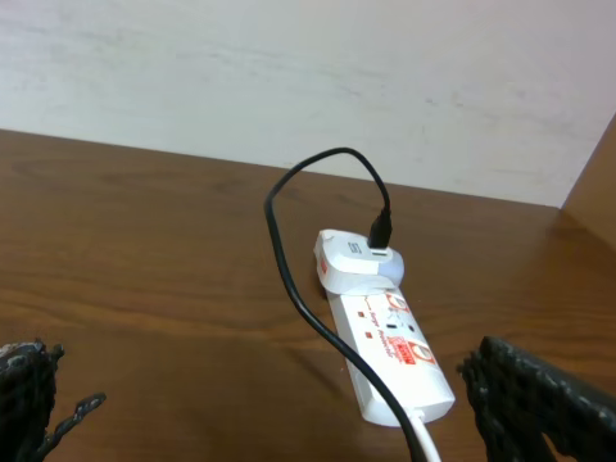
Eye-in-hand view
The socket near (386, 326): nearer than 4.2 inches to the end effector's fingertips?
no
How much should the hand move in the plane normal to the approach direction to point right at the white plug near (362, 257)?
right 3.5 inches and down 3.7 inches
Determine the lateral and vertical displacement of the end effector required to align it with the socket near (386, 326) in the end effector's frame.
right 4.0 inches and down 5.3 inches
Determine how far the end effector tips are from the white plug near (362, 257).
10.5 inches
